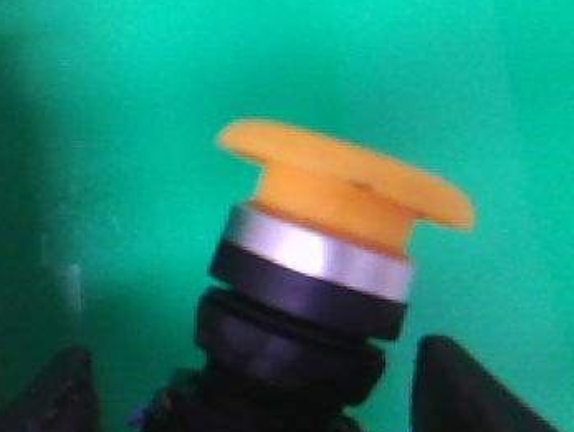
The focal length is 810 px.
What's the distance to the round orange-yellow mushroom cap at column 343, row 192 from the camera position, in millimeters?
108 millimeters

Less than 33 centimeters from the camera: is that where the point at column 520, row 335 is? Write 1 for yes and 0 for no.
1

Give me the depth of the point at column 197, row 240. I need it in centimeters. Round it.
19 centimeters

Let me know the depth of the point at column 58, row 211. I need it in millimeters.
186 millimeters

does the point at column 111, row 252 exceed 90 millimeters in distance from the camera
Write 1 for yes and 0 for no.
1

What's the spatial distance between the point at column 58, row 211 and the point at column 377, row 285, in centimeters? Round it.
10 centimeters

